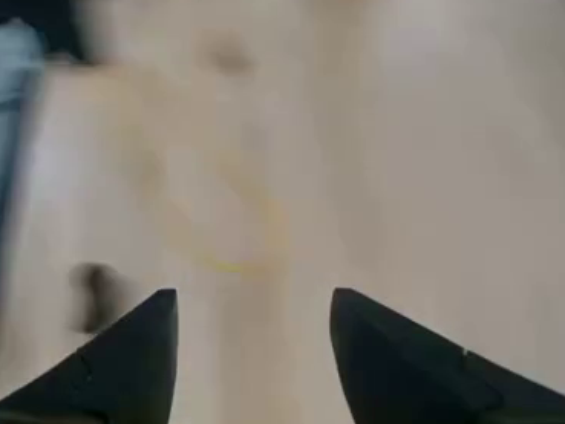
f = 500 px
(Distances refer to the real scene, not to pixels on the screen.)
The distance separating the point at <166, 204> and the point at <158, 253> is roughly 1.7 inches.
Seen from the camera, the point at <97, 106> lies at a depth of 18.5 inches.
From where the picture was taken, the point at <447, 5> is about 16.9 inches away.
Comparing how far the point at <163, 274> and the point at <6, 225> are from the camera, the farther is the point at <6, 225>.
